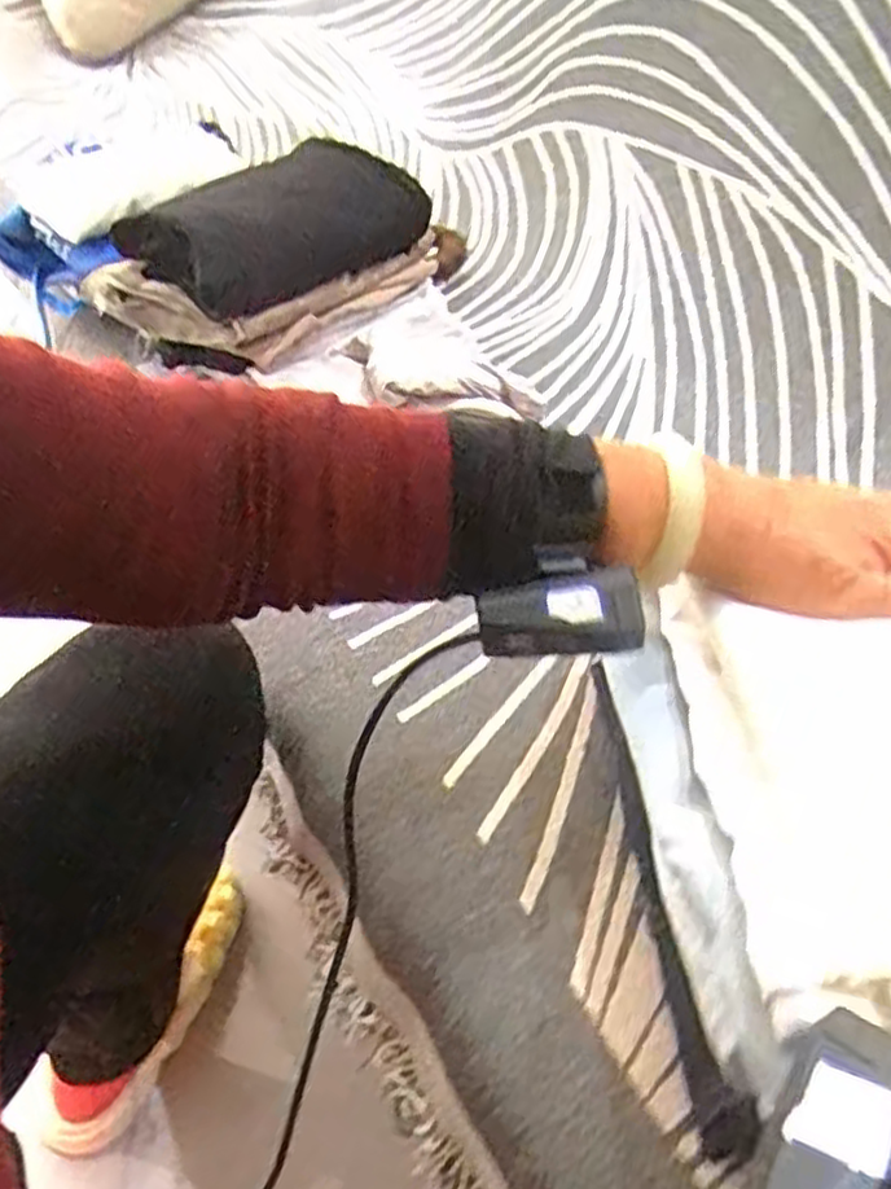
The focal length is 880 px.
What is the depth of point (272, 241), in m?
0.73
